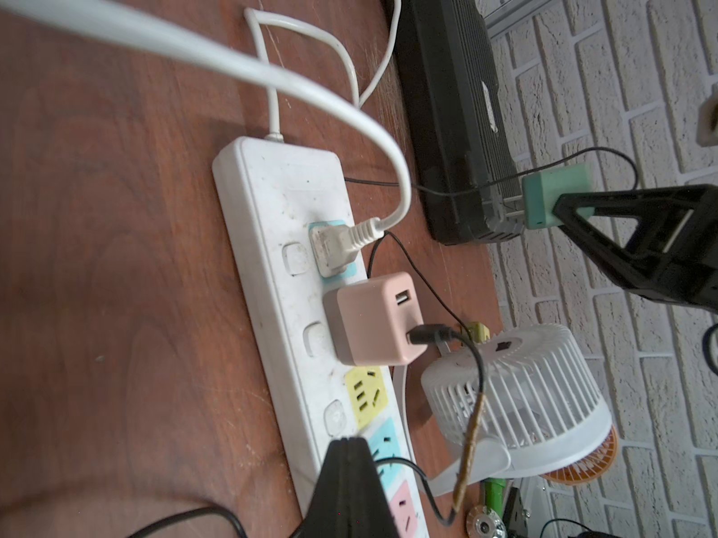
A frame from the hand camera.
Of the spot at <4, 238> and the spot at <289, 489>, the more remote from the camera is the spot at <289, 489>.
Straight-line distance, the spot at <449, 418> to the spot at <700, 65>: 63.1cm.
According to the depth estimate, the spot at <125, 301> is 11.6cm from the camera.
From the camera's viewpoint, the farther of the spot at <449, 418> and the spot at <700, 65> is the spot at <700, 65>.
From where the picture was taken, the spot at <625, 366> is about 56.3cm away.
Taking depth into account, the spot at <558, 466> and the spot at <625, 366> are 51.2cm apart.
